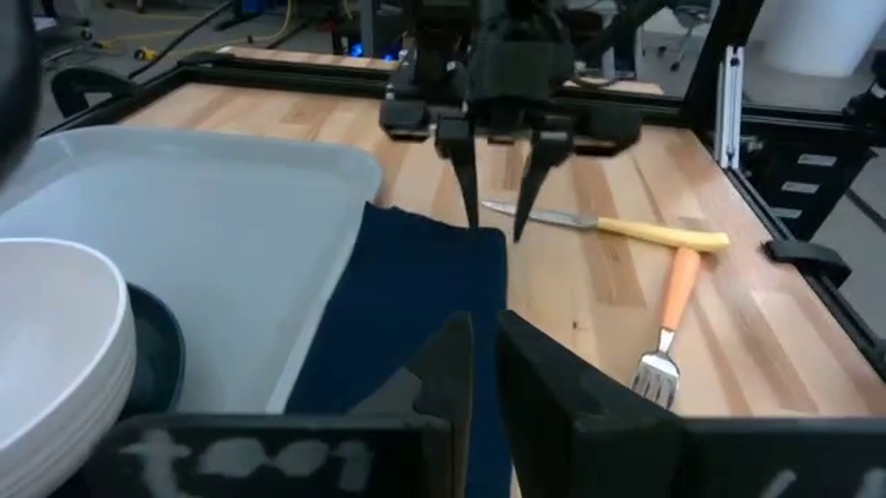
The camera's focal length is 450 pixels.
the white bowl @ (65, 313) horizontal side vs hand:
left
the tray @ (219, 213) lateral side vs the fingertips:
left
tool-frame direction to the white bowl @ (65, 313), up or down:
down
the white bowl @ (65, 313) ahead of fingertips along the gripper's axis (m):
0.113
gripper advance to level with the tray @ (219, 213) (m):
0.285
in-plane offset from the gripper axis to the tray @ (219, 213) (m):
left: 0.211; down: 0.046
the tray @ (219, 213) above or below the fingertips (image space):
above
